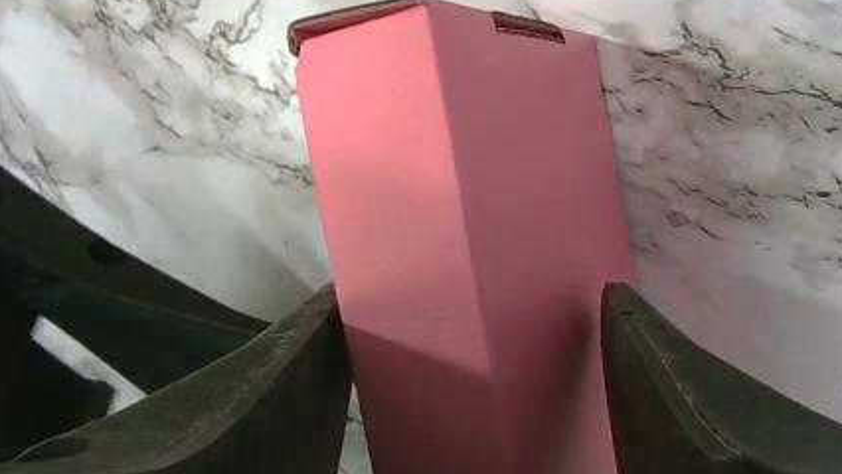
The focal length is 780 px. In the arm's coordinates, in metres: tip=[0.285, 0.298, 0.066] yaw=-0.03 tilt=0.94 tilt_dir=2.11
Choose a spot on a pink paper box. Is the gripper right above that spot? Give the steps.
Pink paper box: at (465, 158)
Where the gripper would land: (475, 300)
Gap right in the image ~ 0.014 m
Gap up in the image ~ 0.028 m
Image right, in the arm's axes = (cos(yaw), sin(yaw)) = (cos(-0.03), sin(-0.03)) = (1.000, -0.030)
Image up, in the arm's axes = (-sin(yaw), cos(yaw)) = (0.030, 1.000)
Move = gap right * image right + gap up * image up = 0.014 * (1.000, -0.030) + 0.028 * (0.030, 1.000) = (0.015, 0.028) m
Target = tip + move = (0.285, 0.298) + (0.015, 0.028) = (0.300, 0.326) m
Length of the move = sqrt(0.015**2 + 0.028**2) = 0.032 m
Lined up (within 0.02 m)? 0.032 >= 0.02, so no
